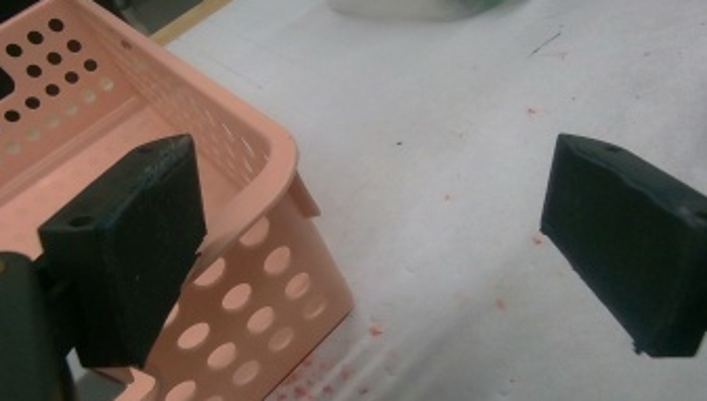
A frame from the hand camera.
Seen from the camera, the surface at (93, 53) lies at a depth of 30.7 cm.
In camera coordinates, the surface at (103, 55) has a depth of 31.2 cm.
The z-distance from the camera to the surface at (294, 368) is 16.7 cm.
The range from the camera to the surface at (697, 389) is 12.8 cm.
